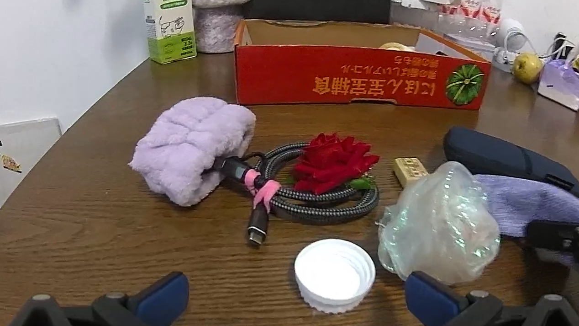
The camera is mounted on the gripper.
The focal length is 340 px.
- A horizontal line sweeps up the photo from the bottom edge. Which of the white bottle cap at pixel (334, 272) or the red fabric rose at pixel (331, 161) does it touch first?
= the white bottle cap
- Coming at the red fabric rose at pixel (331, 161) from the side opposite the fluffy lilac headband: is that the left or right in the camera image?
= right
- If the photo is flipped horizontally, on which side of the fluffy lilac headband would the red fabric rose at pixel (331, 161) appear: right or left?
= left
- With scissors working down from the picture's top, which of the white bottle cap at pixel (334, 272) or the fluffy lilac headband do they reach first?
= the fluffy lilac headband
